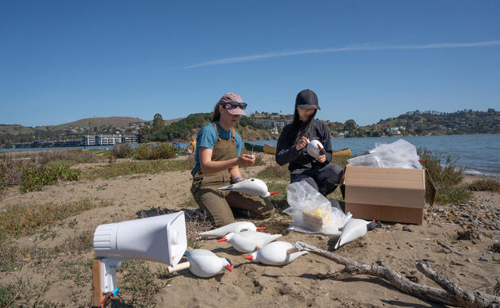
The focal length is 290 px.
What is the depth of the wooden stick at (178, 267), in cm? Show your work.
Edges: (167, 270), (190, 264)
Real size ≈ 16.0 cm
Size in pixels = √((190 - 167)² + (270 - 264)²) = 24 px
Depth = focal length × real size / size in pixels = 290 × 16.0 / 24 = 193.3 cm
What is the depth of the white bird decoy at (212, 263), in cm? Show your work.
Edges: (188, 267), (232, 267)
Real size ≈ 32.5 cm
Size in pixels = 232 - 188 = 44 px
Depth = focal length × real size / size in pixels = 290 × 32.5 / 44 = 214.2 cm
